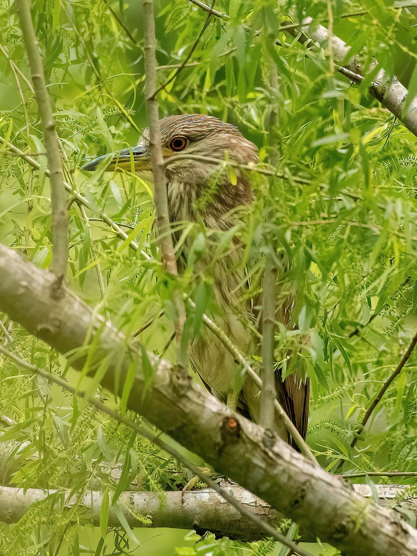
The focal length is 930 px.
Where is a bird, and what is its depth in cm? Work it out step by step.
Location: (223, 269)
Opposite edges: (176, 116), (295, 447)
Span in the image = sqrt((295 - 176)^2 + (447 - 116)^2) = 352 px
Physical span ≈ 37.0 cm
Depth = focal length * physical span / span in the image = 930 * 37.0 / 352 = 97.8 cm
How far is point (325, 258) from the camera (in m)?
0.611
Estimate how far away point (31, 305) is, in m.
0.568
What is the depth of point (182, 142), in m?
1.005
